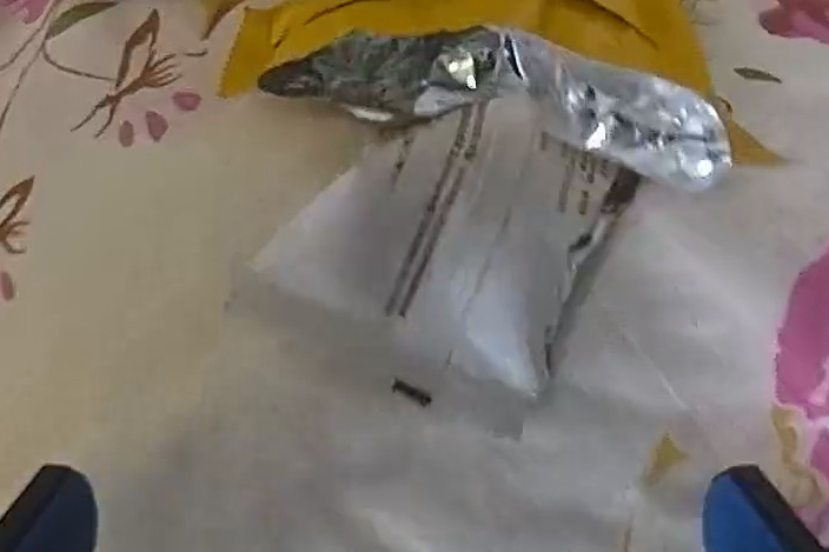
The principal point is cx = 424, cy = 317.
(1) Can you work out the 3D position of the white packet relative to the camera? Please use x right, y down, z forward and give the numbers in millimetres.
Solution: (7, 0, 152)
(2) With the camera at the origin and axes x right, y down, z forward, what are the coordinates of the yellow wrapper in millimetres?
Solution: (51, -66, 166)
